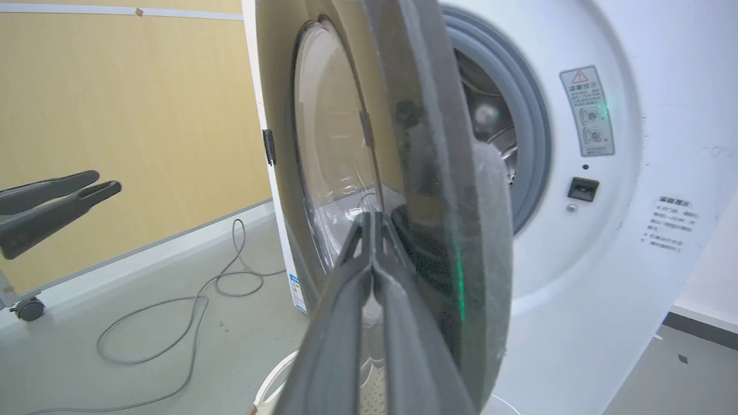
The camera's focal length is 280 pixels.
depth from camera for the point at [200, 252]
1037 mm
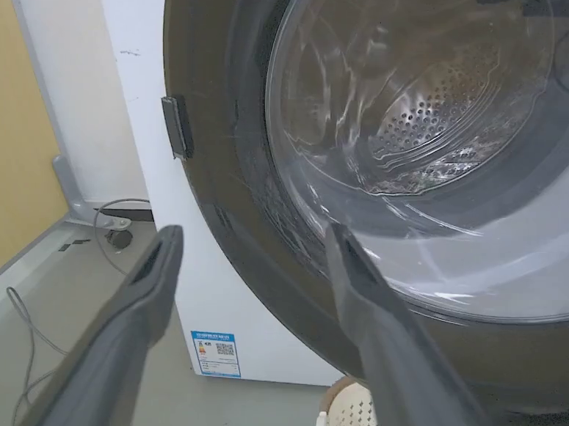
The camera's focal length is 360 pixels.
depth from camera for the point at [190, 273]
475 mm
